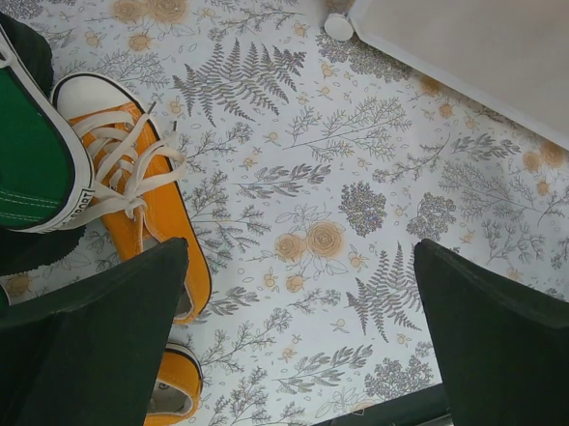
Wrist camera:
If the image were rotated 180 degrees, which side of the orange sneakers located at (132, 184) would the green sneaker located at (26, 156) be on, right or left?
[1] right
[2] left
1
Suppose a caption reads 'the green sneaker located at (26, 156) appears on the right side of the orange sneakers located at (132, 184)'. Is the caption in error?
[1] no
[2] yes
2
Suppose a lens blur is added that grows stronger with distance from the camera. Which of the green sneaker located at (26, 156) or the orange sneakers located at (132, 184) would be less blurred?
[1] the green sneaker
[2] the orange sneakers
1
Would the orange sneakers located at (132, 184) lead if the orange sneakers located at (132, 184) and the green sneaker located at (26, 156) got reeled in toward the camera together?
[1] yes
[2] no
2
